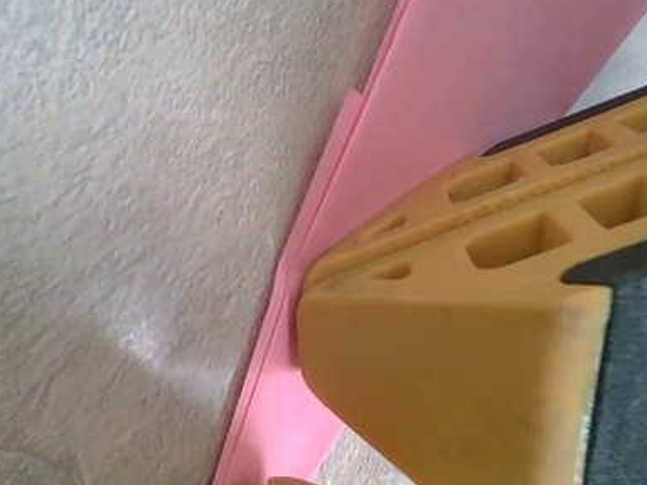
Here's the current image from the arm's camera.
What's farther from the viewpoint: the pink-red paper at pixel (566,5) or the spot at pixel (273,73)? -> The pink-red paper at pixel (566,5).
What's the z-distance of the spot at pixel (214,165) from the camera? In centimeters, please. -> 7.6 centimeters.
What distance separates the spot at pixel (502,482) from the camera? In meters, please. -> 0.070 meters.
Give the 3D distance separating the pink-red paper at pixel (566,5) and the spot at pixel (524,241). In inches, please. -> 2.5 inches.
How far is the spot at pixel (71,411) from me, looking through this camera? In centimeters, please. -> 6.8 centimeters.
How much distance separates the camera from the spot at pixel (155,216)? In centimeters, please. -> 7.1 centimeters.
